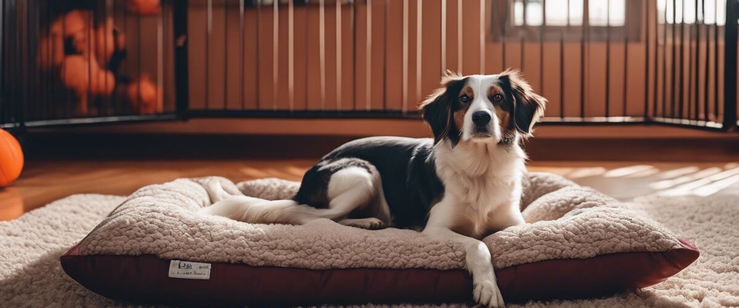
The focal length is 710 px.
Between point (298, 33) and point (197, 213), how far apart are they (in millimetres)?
3261

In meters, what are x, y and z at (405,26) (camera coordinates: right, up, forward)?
(0.24, 0.87, 4.86)

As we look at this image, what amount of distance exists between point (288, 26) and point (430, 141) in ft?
9.94

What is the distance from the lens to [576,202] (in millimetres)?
2015

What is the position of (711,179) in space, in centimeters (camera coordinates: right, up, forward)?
(162, -12, 342)

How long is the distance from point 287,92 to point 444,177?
324 cm

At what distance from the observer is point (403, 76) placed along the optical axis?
490cm

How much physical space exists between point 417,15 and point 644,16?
5.07 feet

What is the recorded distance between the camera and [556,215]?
2049mm

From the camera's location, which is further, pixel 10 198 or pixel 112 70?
pixel 112 70

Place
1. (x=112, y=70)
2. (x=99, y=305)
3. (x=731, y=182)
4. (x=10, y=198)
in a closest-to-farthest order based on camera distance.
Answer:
(x=99, y=305) < (x=10, y=198) < (x=731, y=182) < (x=112, y=70)

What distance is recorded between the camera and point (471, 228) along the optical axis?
5.89ft

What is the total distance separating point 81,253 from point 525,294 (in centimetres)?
92

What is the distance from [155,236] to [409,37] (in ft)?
11.9

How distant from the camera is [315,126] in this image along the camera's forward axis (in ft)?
15.8

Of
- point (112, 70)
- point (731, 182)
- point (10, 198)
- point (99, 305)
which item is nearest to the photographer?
point (99, 305)

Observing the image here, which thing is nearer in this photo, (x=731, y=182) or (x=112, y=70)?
(x=731, y=182)

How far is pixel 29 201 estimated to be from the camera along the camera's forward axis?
2.68 m

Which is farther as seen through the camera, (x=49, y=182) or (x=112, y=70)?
(x=112, y=70)

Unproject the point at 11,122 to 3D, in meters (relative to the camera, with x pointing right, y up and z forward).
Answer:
(-1.76, 0.15, 3.43)

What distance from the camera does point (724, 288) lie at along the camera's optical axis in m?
1.53

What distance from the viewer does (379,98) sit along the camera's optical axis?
16.3 ft

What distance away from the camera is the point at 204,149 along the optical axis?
15.4 ft
